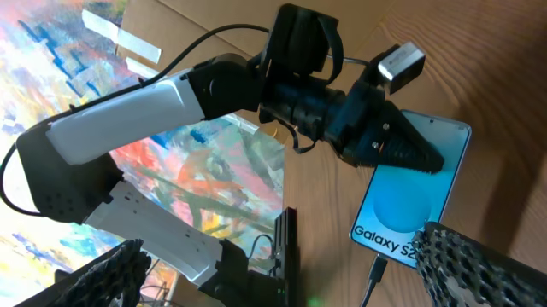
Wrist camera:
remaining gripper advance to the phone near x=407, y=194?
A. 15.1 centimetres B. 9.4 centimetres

A. 15.1 centimetres

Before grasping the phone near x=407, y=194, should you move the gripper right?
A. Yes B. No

A. Yes

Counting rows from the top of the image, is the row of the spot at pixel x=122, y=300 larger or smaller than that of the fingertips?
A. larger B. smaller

A. larger

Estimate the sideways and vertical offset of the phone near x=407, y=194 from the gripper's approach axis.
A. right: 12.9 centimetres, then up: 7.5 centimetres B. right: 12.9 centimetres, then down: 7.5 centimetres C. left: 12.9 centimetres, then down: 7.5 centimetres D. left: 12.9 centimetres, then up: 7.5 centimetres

B. right: 12.9 centimetres, then down: 7.5 centimetres

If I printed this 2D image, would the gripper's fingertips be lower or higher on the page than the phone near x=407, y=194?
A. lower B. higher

A. lower

